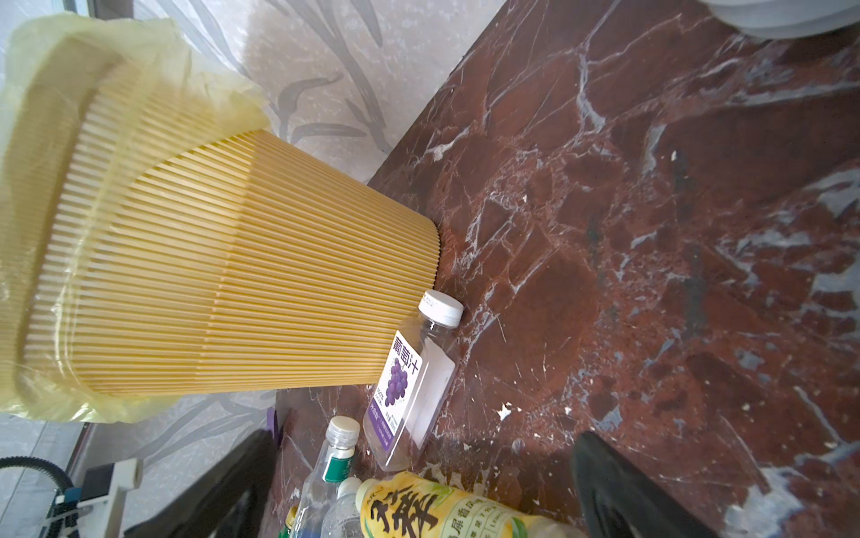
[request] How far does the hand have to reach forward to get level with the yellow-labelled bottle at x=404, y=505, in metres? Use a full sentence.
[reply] In the gripper's forward direction, the gap from the tips to the yellow-labelled bottle at x=404, y=505 measures 0.066 m.
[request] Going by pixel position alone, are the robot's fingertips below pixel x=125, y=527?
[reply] No.
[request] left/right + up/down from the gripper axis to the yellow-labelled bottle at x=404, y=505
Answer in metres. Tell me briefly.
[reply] You'd move 0.009 m left and 0.158 m down.
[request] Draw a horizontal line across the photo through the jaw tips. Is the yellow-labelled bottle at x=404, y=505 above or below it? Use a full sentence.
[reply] The yellow-labelled bottle at x=404, y=505 appears below the jaw tips in the photo.
